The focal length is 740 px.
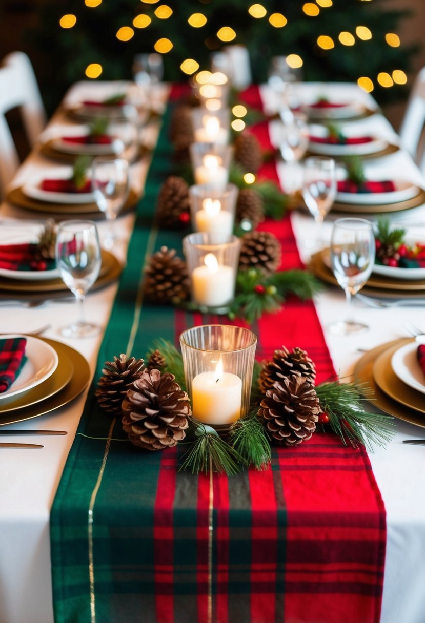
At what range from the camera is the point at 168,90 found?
3008mm

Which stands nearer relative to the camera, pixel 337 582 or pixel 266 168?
pixel 337 582

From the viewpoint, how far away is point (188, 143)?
2061 mm

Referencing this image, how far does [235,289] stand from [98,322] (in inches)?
10.0

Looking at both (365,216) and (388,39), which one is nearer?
(365,216)

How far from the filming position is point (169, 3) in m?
4.08

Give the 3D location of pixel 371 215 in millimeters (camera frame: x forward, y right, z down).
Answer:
(1619, 350, -211)

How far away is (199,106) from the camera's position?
258cm

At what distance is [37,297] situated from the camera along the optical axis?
49.5 inches

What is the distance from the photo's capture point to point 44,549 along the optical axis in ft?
2.45

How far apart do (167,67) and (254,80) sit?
19.2 inches

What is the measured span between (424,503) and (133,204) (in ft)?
3.80

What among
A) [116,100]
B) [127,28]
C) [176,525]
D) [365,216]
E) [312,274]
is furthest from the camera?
[127,28]

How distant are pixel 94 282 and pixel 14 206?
482 mm

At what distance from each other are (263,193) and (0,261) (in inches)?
26.7

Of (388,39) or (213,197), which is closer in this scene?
(213,197)

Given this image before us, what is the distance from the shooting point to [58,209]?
1.65 meters

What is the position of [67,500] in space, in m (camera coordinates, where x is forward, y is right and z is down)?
(0.75, -0.15, 0.19)

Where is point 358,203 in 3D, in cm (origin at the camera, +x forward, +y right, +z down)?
(167, 33, -25)

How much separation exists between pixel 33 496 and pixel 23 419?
0.13 m

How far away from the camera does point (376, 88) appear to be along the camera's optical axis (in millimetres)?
4230

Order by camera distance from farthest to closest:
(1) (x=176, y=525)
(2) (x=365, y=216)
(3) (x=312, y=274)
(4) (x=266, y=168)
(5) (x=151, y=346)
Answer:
(4) (x=266, y=168) → (2) (x=365, y=216) → (3) (x=312, y=274) → (5) (x=151, y=346) → (1) (x=176, y=525)

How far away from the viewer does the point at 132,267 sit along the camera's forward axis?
1409 mm
